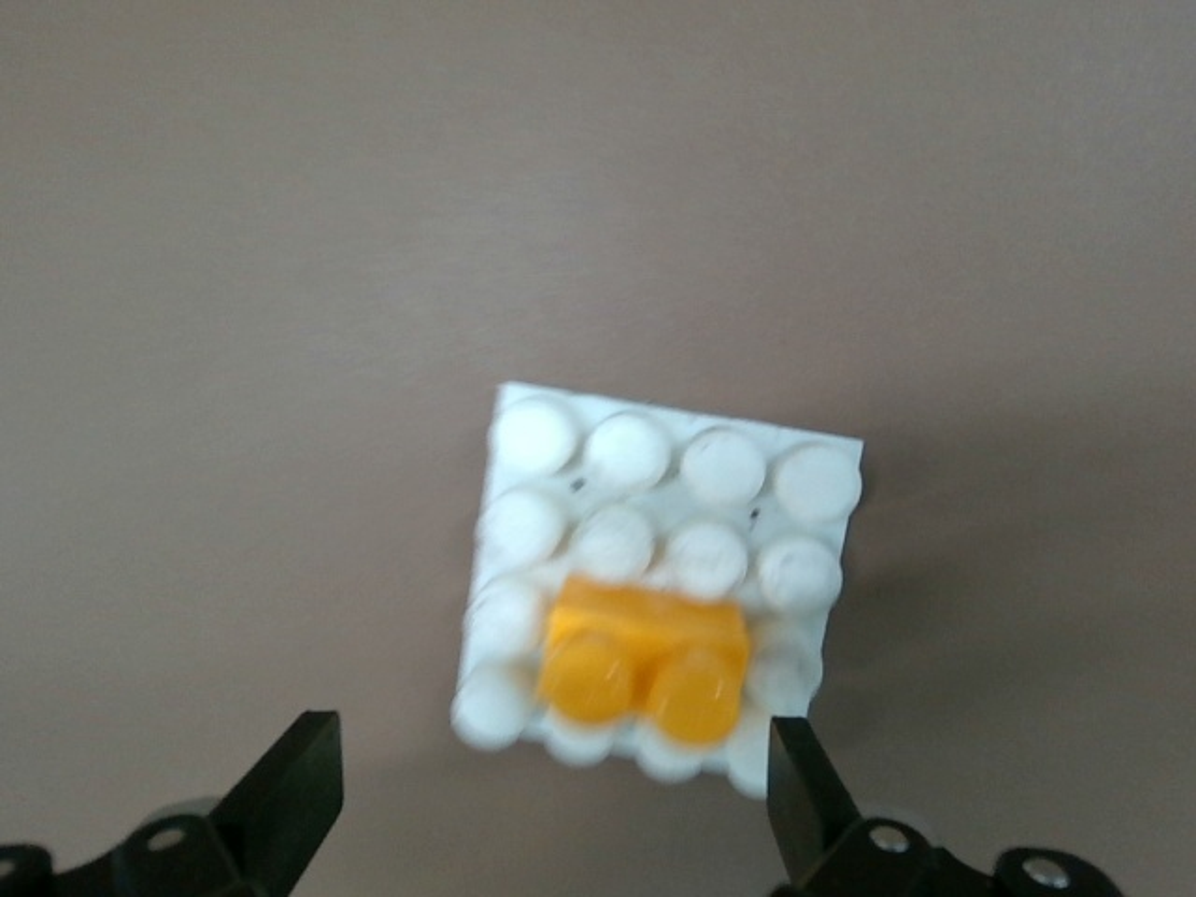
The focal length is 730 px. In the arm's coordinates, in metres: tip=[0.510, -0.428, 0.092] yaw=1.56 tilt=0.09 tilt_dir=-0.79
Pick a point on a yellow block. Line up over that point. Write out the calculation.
Yellow block: pixel (628, 649)
Where the gripper would land: (579, 642)
Gap right in the picture ≈ 0.015 m
Gap up in the picture ≈ -0.004 m
Picture right, in the arm's axes = (cos(yaw), sin(yaw)) = (cos(1.56), sin(1.56)) = (0.011, 1.000)
Picture up, in the arm's axes = (-sin(yaw), cos(yaw)) = (-1.000, 0.011)
Move = gap right · picture right + gap up · picture up = 0.015 · (0.011, 1.000) + (-0.004) · (-1.000, 0.011) = (0.004, 0.015) m
New position = tip + move = (0.510, -0.428) + (0.004, 0.015) = (0.514, -0.413) m
Distance to move = √(0.004² + 0.015²) = 0.016 m
Lined up to begin with (within 0.02 m)? 0.016 < 0.02, so yes
